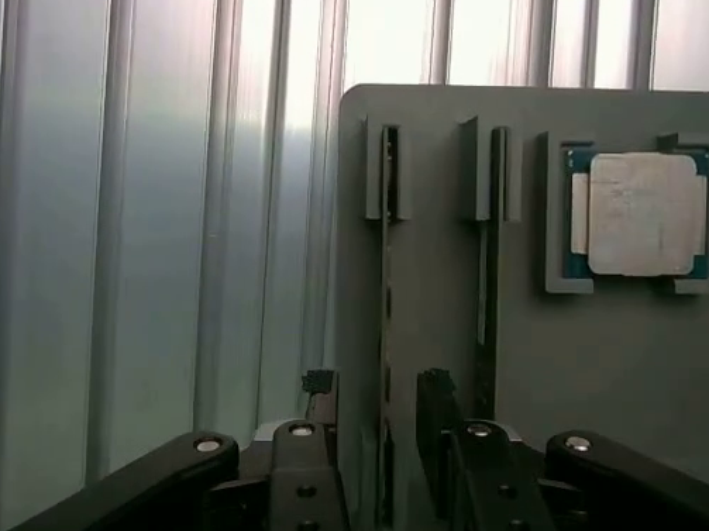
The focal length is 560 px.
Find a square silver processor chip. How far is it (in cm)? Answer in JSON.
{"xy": [647, 196], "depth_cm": 19.2}
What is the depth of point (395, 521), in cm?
18.9
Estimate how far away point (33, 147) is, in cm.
20.6
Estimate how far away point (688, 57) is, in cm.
21.3
